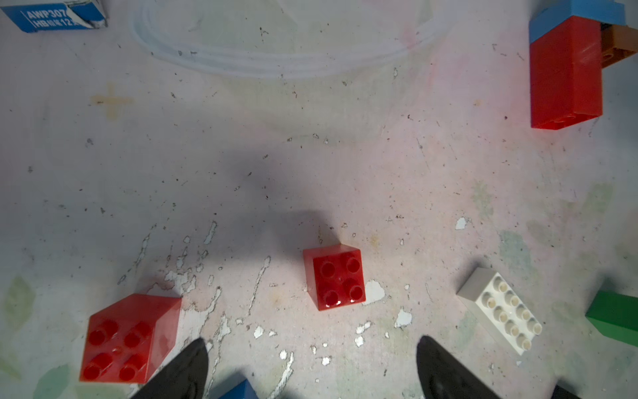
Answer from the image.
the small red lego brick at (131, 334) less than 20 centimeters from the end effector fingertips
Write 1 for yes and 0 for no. 1
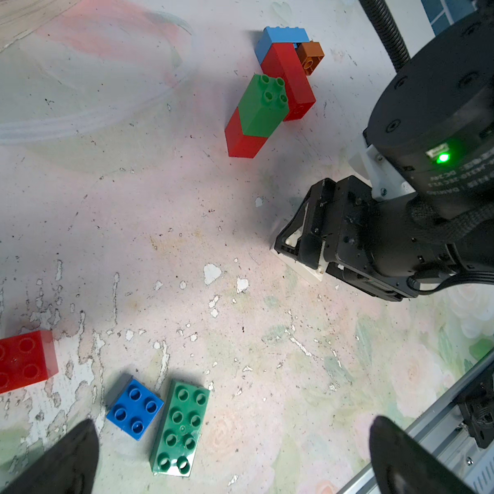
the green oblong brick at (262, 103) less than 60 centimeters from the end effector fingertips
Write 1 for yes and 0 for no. 1
